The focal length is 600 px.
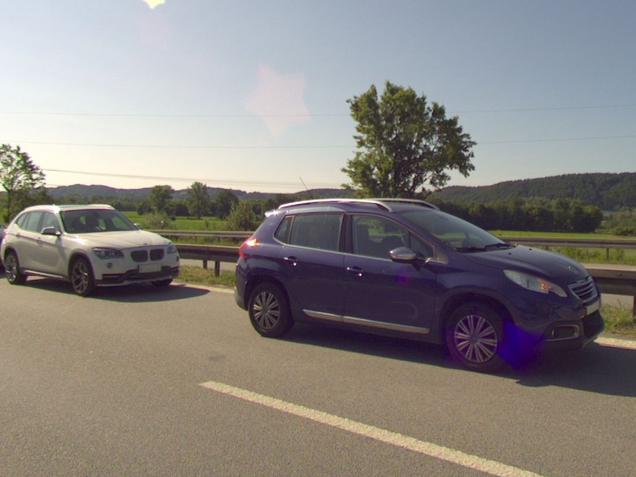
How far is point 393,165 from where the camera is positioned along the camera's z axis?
97.1ft

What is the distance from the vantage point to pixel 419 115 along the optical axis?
29290mm

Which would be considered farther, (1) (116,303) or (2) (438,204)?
(1) (116,303)

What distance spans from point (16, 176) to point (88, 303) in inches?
2378

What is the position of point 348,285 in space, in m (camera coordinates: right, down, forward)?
(0.32, 0.46, 6.18)

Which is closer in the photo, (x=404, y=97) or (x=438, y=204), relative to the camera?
(x=438, y=204)

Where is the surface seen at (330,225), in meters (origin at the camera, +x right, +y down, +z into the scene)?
(0.17, -0.18, 7.90)

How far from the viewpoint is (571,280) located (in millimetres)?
5267

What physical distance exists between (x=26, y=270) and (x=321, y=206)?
24.8ft

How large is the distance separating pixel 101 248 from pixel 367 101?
70.6ft

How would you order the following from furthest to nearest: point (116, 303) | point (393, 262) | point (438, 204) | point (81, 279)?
point (81, 279) > point (116, 303) > point (438, 204) > point (393, 262)

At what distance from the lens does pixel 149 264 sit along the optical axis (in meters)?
10.5

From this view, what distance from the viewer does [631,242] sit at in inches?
751

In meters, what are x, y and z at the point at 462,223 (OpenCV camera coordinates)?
(1.69, -0.17, 7.05)

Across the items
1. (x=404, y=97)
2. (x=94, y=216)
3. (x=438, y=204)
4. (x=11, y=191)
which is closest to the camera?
(x=438, y=204)

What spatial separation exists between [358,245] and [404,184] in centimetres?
2454

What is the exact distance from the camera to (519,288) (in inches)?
201

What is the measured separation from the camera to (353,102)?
31.5 m

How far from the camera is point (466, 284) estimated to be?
213 inches

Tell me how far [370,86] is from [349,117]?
236 cm

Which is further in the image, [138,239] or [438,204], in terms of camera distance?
[138,239]

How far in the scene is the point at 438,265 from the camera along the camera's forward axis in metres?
5.60

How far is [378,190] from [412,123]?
3.61 metres
